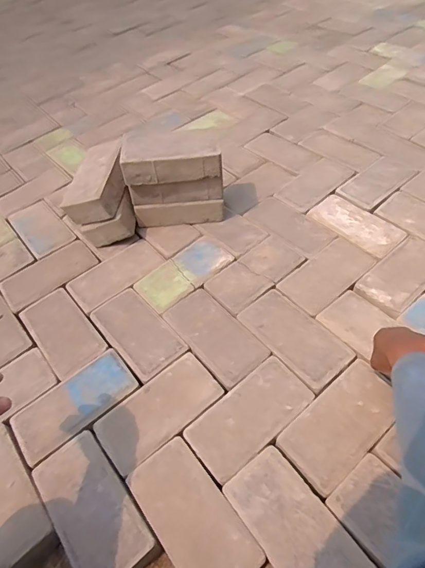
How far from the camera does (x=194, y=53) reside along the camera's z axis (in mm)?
1571

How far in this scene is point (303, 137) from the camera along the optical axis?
112.3cm

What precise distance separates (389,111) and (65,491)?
4.197 ft

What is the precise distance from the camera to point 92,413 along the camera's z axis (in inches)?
25.43

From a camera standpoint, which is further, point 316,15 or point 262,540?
point 316,15

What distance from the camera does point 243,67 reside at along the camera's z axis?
4.700 ft

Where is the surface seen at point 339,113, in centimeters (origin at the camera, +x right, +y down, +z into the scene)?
(39.9, -53.7, 119.1)

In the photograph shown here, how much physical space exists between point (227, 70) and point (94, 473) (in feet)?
4.63

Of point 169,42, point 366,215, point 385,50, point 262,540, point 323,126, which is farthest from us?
point 169,42

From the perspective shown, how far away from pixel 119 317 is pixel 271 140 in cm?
70.3

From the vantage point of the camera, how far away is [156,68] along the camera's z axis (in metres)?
1.52

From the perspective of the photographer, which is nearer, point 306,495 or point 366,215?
point 306,495

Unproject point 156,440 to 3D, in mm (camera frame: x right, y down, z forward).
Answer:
(-90, 251, 607)

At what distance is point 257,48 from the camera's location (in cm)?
152.8

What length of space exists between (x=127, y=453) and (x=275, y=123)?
101.4 cm

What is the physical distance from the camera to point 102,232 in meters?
0.86

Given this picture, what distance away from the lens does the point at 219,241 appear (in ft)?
2.85

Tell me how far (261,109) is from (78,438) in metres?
1.10

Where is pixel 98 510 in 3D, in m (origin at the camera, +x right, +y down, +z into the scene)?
(-0.168, 0.331, 0.555)

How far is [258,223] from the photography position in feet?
2.98

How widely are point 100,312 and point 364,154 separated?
805 mm

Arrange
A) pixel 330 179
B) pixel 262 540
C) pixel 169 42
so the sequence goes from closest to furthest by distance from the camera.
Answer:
1. pixel 262 540
2. pixel 330 179
3. pixel 169 42

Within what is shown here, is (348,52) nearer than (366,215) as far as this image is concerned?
No
